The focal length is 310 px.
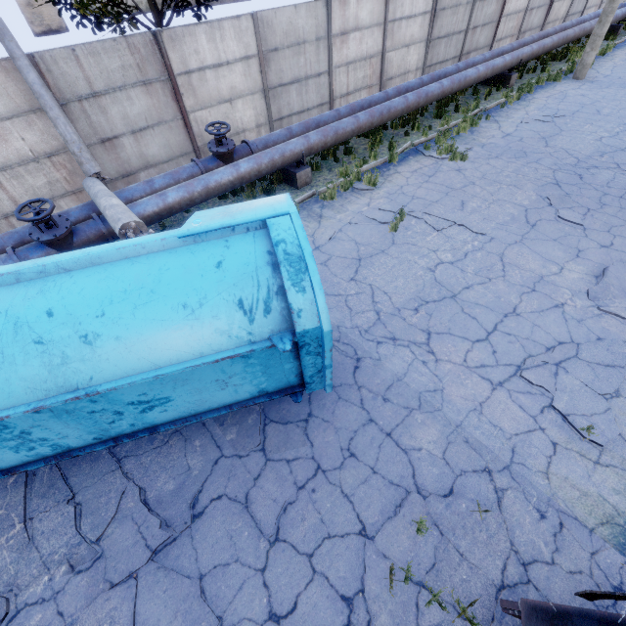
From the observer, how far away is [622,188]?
27.3 ft

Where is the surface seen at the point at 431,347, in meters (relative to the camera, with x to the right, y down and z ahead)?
(2.08, 0.61, 5.48)

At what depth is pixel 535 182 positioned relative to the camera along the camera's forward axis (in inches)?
348

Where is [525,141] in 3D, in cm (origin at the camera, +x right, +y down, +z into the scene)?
(722, -582, 1062)

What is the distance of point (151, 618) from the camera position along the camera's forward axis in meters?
3.41

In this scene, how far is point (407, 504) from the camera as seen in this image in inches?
154

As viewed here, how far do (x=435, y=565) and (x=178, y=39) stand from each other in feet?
39.4

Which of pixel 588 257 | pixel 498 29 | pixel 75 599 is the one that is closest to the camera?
pixel 75 599

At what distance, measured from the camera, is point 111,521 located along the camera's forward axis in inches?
161

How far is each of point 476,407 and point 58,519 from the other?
5.96 meters

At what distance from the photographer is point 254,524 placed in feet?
12.9

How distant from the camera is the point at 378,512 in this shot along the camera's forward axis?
3.94 m

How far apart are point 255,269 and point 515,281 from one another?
567 centimetres

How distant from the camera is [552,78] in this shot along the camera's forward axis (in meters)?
14.4

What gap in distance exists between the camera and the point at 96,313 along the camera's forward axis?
10.0 ft

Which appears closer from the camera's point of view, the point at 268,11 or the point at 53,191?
the point at 53,191

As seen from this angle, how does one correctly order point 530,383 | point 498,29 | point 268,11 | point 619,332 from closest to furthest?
point 530,383
point 619,332
point 268,11
point 498,29

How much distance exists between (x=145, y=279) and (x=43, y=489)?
12.1 ft

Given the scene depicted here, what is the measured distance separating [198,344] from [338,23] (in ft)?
42.1

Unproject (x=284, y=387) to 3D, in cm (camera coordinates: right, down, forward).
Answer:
(-40, 104, 436)

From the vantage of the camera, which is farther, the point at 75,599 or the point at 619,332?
the point at 619,332

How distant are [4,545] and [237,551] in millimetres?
3028

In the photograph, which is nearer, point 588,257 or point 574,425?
point 574,425
